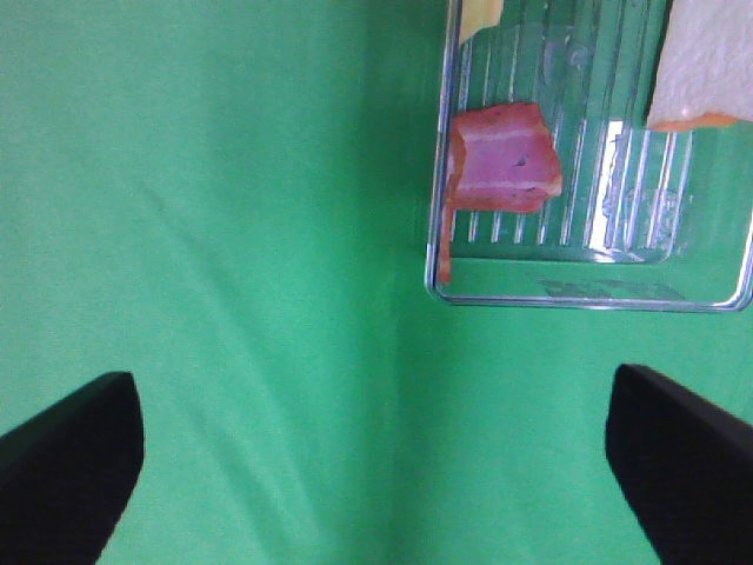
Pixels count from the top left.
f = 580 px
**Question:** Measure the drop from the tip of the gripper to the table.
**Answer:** 0.15 m

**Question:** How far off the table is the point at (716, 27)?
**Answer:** 0.03 m

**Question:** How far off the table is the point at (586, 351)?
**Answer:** 0.00 m

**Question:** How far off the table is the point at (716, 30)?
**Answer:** 0.03 m

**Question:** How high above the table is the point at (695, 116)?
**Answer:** 0.03 m

